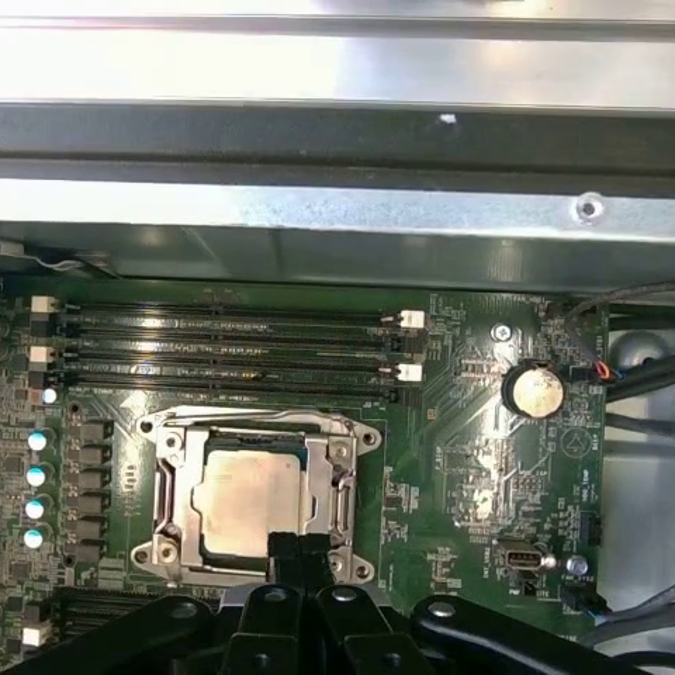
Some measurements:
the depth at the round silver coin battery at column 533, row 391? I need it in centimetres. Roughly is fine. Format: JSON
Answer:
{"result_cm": 22}
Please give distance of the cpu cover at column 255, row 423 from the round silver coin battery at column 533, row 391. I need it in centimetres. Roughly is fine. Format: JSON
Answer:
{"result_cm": 11}
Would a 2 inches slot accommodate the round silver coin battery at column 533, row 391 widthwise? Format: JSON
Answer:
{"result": true}
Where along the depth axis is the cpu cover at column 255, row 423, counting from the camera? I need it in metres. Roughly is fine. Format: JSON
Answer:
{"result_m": 0.23}
